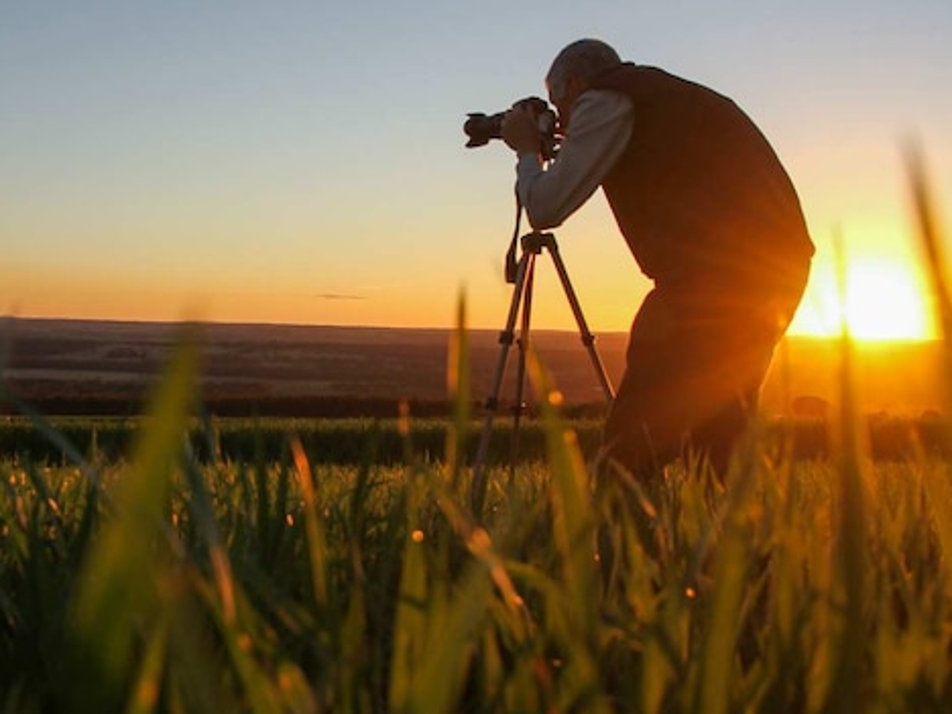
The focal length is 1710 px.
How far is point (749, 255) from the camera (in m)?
4.31
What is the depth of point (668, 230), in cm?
432.8
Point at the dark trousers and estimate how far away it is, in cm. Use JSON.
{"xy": [694, 373], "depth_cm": 426.9}
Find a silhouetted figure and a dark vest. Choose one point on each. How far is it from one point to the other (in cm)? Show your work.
Silhouetted figure: at (676, 239), depth ≈ 432.6 cm
Dark vest: at (702, 190), depth ≈ 426.4 cm
Offset in the image plane ≈ 13.0 cm
Depth offset = 432.6 − 426.4 = 6.2 cm
Distance = √(offset in the image plane² + depth offset²) = √(13.0² + 6.2²) = 14.4 cm
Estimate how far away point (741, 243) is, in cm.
429.5
